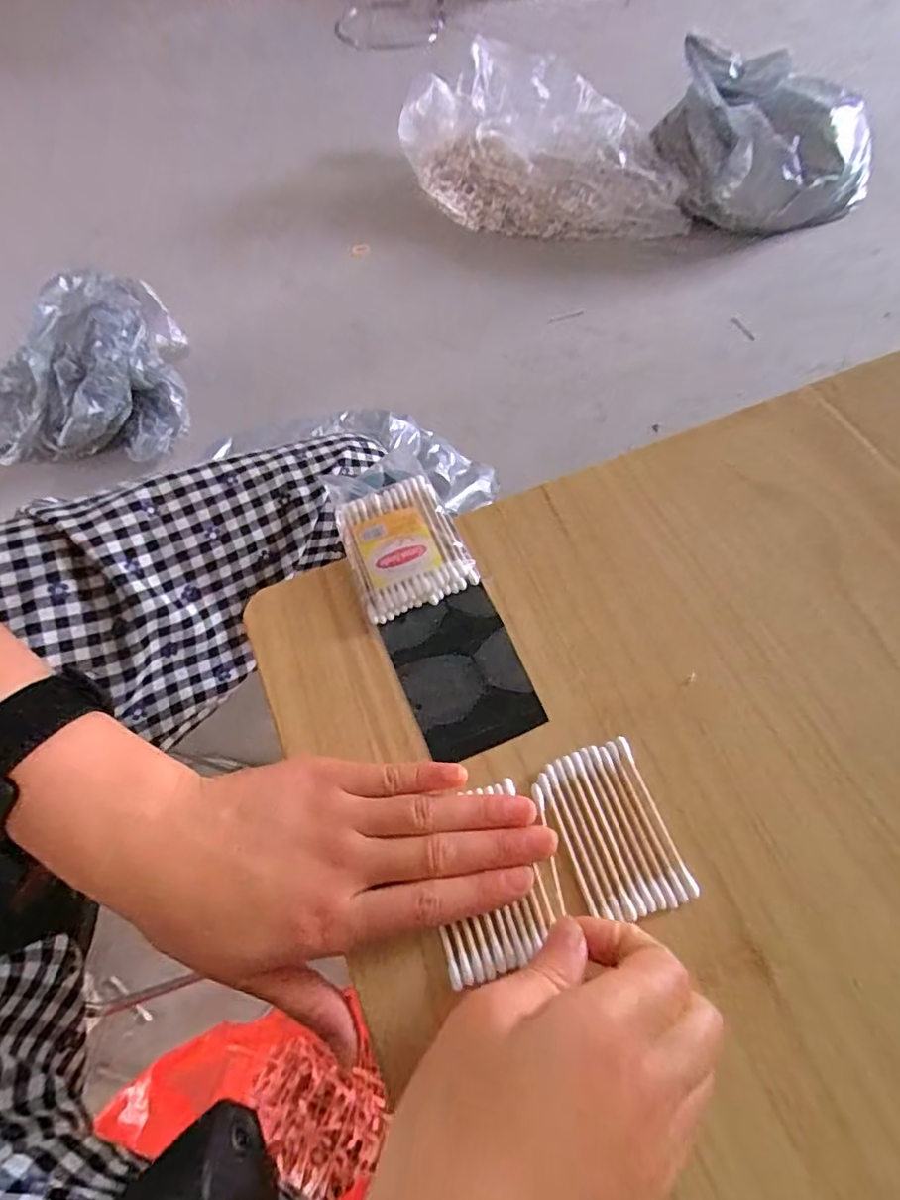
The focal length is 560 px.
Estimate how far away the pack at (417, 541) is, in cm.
31.3
